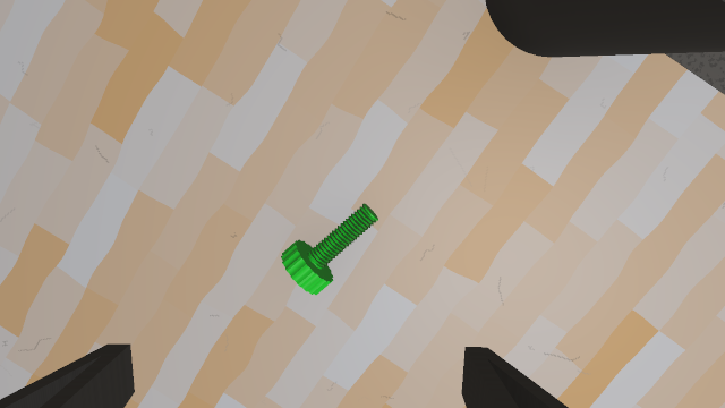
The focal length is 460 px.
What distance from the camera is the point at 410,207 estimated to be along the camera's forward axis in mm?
168

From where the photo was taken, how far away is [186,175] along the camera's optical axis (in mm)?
168

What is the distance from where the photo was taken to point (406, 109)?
16.1 centimetres

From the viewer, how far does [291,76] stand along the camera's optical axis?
16.0cm

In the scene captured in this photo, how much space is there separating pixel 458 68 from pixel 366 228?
0.063m

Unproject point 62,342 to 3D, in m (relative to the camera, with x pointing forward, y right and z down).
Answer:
(0.182, -0.118, 0.055)

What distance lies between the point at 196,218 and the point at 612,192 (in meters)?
0.150

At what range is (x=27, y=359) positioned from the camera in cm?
18.4

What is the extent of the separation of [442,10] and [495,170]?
2.26 inches

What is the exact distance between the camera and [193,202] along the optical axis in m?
0.170

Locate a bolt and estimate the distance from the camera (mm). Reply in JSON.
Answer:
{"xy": [315, 260], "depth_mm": 160}

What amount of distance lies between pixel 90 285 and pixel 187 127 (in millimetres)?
73

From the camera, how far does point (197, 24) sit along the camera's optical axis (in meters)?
0.157

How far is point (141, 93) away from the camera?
0.162 m

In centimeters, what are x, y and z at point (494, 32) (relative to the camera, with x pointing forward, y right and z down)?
(15.5, 4.4, -5.8)
